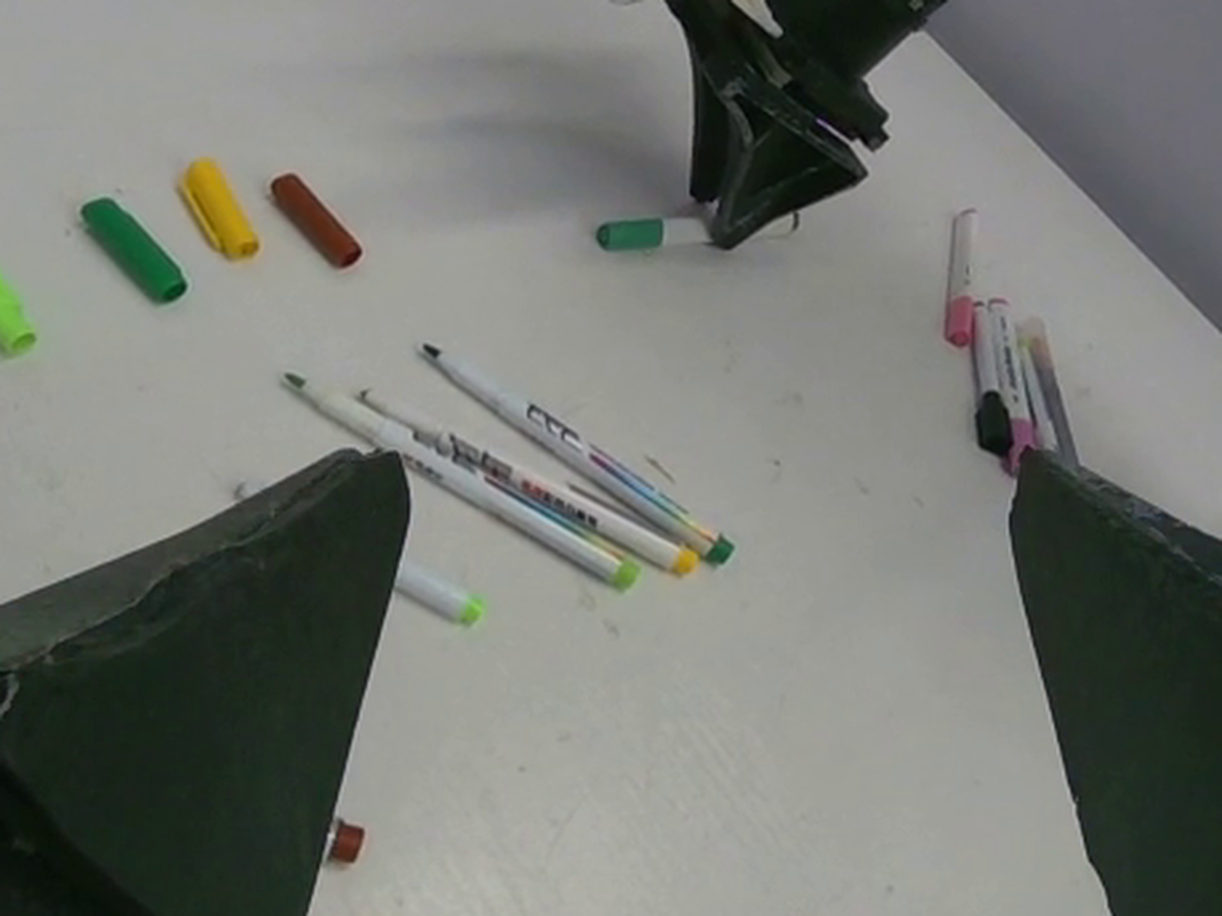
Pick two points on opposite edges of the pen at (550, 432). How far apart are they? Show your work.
Physical span ≈ 13.6 cm
Endpoints: (424, 344), (729, 558)
Span in pixels = √((729 - 424)² + (558 - 344)²) = 373 px
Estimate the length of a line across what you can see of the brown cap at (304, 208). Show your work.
Physical span ≈ 4.5 cm
Endpoints: (276, 178), (354, 263)
Span in pixels = √((354 - 276)² + (263 - 178)²) = 115 px
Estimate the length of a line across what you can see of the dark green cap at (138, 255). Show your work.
Physical span ≈ 4.4 cm
Endpoints: (91, 203), (177, 297)
Span in pixels = √((177 - 91)² + (297 - 203)²) = 127 px
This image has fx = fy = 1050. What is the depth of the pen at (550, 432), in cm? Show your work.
Depth = focal length × physical span / span in pixels = 1050 × 13.6 / 373 = 38.3 cm
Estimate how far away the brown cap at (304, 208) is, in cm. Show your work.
Depth = focal length × physical span / span in pixels = 1050 × 4.5 / 115 = 41.1 cm
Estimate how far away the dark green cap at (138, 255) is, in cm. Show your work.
Depth = focal length × physical span / span in pixels = 1050 × 4.4 / 127 = 36.4 cm
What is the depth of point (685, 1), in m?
0.410
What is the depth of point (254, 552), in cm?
10.3
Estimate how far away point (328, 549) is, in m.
0.122
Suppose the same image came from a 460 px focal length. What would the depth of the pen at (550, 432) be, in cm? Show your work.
Depth = focal length × physical span / span in pixels = 460 × 13.6 / 373 = 16.8 cm
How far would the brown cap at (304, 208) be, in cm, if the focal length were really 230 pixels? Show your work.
Depth = focal length × physical span / span in pixels = 230 × 4.5 / 115 = 9.0 cm
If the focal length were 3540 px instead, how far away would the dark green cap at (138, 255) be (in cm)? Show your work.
Depth = focal length × physical span / span in pixels = 3540 × 4.4 / 127 = 122.6 cm
